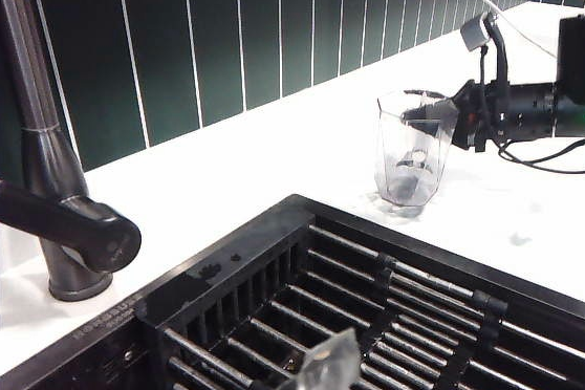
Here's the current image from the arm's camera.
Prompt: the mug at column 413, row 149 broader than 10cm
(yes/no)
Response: no

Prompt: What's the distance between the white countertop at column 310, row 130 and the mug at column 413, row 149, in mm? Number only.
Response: 311

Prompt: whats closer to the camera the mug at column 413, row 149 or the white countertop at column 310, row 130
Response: mug

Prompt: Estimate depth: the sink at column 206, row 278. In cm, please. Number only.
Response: 41.4

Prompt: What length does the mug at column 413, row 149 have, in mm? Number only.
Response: 122

